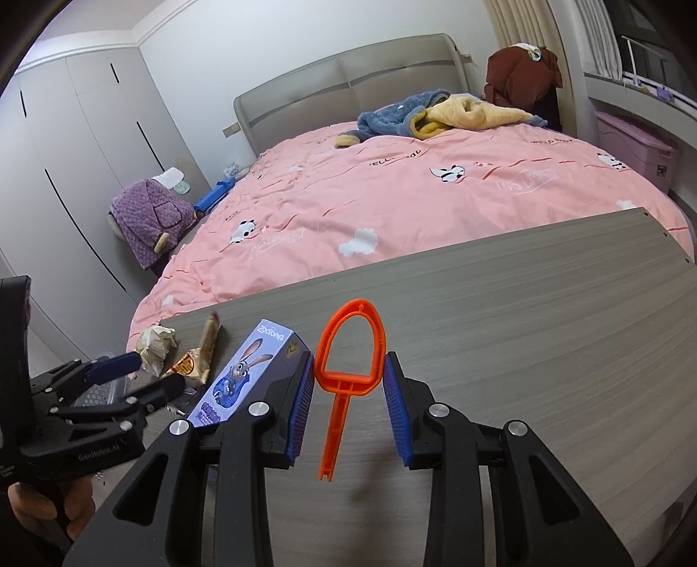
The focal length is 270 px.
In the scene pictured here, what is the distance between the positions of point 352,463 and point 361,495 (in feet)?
0.079

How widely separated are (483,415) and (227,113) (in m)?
2.668

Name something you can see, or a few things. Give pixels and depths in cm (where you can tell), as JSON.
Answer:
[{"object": "table", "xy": [523, 327], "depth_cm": 17.3}, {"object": "stem", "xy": [349, 349], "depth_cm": 21.9}, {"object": "pink storage box", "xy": [636, 153]}]

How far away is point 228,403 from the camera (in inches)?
7.01

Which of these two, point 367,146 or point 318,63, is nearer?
point 367,146

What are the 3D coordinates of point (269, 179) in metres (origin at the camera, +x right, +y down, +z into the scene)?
(-0.350, -0.492, 1.069)

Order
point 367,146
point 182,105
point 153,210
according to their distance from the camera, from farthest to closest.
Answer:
1. point 182,105
2. point 153,210
3. point 367,146

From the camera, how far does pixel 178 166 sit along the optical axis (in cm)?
160.8

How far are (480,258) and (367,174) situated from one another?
0.504m

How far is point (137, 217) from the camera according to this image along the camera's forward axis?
103.8 centimetres

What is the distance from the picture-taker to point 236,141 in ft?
6.671

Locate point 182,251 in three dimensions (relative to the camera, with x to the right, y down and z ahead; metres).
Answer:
(-0.637, -0.153, 0.873)

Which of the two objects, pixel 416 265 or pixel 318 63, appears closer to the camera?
pixel 416 265

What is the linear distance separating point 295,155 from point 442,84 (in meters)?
1.369

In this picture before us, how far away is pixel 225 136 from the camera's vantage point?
1.994 m

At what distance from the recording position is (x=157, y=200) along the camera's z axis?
1194 mm

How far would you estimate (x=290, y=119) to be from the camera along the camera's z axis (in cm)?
178.4

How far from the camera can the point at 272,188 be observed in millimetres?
942
